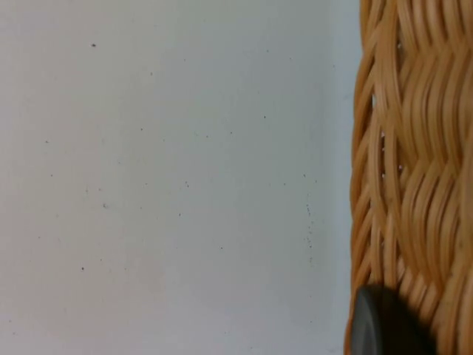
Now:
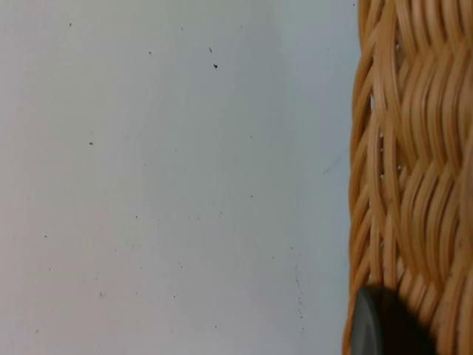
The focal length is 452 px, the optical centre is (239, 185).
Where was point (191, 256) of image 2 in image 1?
[198, 173]
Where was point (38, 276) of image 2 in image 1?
[39, 181]
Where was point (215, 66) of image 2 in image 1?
out of view
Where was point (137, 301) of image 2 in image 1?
[141, 214]
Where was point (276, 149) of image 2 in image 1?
[295, 67]
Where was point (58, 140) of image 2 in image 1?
[59, 38]
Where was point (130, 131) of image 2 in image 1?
[136, 34]
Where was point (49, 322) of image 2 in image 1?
[50, 227]
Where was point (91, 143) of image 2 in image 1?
[94, 45]
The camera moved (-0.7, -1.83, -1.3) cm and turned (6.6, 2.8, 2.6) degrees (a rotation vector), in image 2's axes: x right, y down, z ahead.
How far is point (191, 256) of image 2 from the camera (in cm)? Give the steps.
Same point in image 1: (198, 173)
Lens distortion: small
Without the rotation = (198, 173) rotated by (-6.6, -2.8, -2.6) degrees = (176, 228)
Parallax in y = 228 − 256 = -28 px
Pixels from centre = 228 − 185 = 43 px
Depth = (focal length × move down − pixels from centre × move ahead) / parallax = (452 × (-1.83) − 43 × (-1.3)) / (-28) = (-827.16 − (-55.9)) / (-28) = -771.26 / (-28) = 27.5 cm
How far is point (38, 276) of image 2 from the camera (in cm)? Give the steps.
Same point in image 1: (39, 181)
Lens distortion: small
Without the rotation = (39, 181) rotated by (-6.6, -2.8, -2.6) degrees = (12, 244)
Parallax in y = 244 − 276 = -32 px
Pixels from centre = 244 − 185 = 59 px
Depth = (focal length × move down − pixels from centre × move ahead) / parallax = (452 × (-1.83) − 59 × (-1.3)) / (-32) = (-827.16 − (-76.7)) / (-32) = -750.46 / (-32) = 23.5 cm
